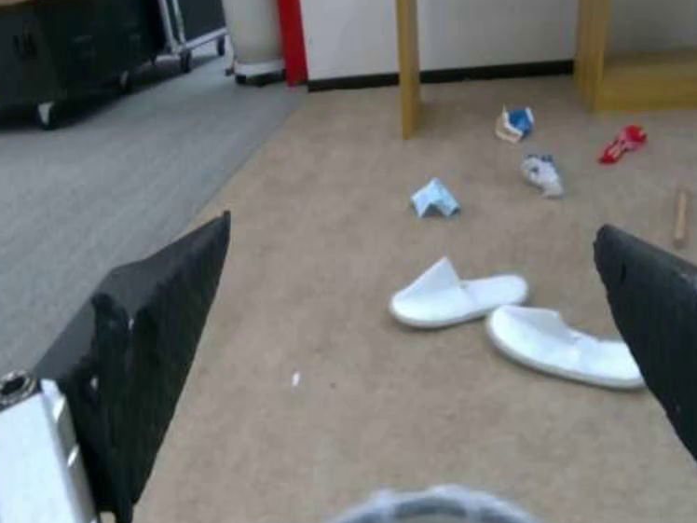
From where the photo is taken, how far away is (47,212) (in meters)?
1.53

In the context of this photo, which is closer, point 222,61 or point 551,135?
point 551,135

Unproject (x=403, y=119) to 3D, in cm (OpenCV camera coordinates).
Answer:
(19.3, -36.4, 152.7)

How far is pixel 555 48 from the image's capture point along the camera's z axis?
1862 mm

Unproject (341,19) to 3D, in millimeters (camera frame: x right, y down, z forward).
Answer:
(-28, -835, 2049)

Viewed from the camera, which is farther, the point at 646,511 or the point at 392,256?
the point at 392,256

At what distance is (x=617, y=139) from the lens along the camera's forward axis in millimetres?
1240

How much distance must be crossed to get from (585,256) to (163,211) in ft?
3.83

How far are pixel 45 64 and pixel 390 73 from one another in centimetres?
157.7

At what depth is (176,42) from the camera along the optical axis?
2802 mm

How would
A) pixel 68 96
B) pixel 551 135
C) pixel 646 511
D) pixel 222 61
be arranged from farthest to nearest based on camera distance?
pixel 222 61
pixel 68 96
pixel 551 135
pixel 646 511

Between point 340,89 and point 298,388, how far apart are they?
63.02 inches

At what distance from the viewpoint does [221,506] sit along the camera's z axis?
623mm

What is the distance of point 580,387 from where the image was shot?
66.6cm

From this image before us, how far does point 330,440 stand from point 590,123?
4.062 feet

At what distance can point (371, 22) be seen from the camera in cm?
201.8

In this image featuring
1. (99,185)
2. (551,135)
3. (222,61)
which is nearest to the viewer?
(551,135)

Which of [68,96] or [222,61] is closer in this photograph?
[68,96]

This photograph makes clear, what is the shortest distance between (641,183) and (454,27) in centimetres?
110.2

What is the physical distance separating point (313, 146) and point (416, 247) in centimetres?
71.6

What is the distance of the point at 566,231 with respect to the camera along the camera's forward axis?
975 millimetres

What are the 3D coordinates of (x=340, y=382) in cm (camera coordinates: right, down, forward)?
(-1.1, 14.9, 75.4)

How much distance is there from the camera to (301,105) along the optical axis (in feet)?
6.72
